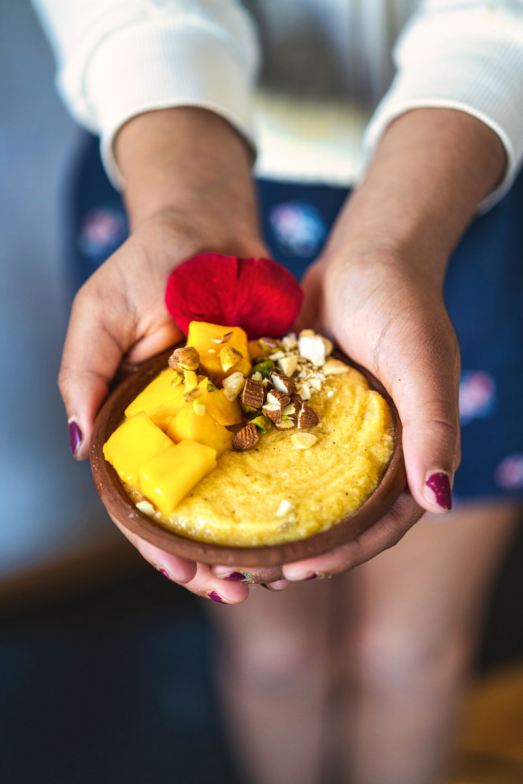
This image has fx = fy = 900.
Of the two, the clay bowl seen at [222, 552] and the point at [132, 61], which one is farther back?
The point at [132, 61].
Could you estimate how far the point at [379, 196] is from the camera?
~19.3 inches.
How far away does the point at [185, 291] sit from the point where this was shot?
~17.6 inches.
